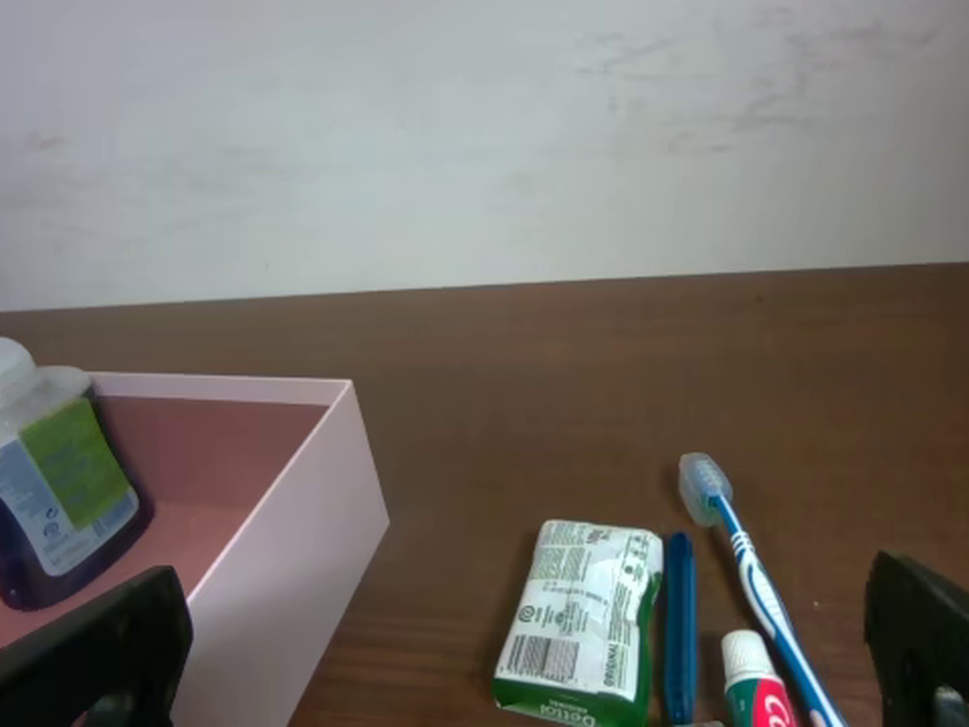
Operator: Is the toothpaste tube seen at (756, 687) left or right of the gripper, and by how much in inches?
Robot: right 3.5
Operator: Is the toothbrush seen at (705, 485) less than 5 in from the gripper's fingertips? Answer yes or no.
Robot: no
Operator: tcp to the toothpaste tube seen at (756, 687) along the approach axis, how far
Measure in inches.
Robot: 3.5
